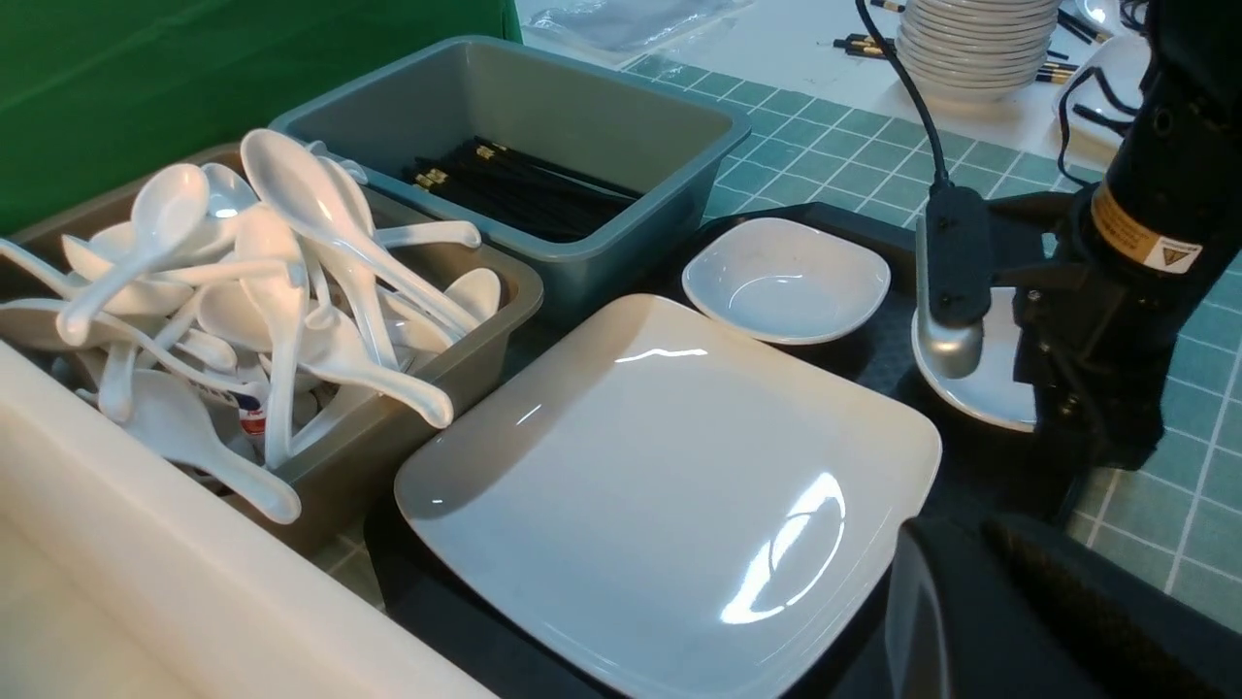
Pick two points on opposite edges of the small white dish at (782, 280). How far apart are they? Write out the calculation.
Real span ≈ 12.9 cm
Edge pixels: (701, 251), (870, 316)
Apparent span = sqrt((870 - 701)^2 + (316 - 251)^2) = 181 px
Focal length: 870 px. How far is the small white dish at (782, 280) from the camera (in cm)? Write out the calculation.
Distance from the camera = focal length * real span / apparent span = 870 * 12.9 / 181 = 62.0 cm
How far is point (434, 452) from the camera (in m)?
0.49
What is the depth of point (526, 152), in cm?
78.3
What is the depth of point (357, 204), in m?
0.51
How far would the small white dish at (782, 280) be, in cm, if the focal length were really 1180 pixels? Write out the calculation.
Distance from the camera = focal length * real span / apparent span = 1180 * 12.9 / 181 = 84.1 cm
